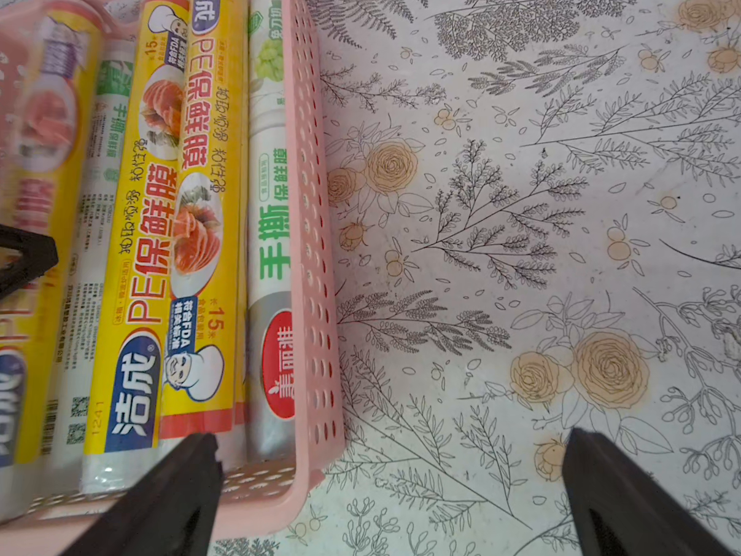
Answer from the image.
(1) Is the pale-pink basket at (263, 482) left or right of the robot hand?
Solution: For the pale-pink basket at (263, 482), it's left.
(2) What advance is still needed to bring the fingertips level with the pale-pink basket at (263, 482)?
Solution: 6.0 cm forward.
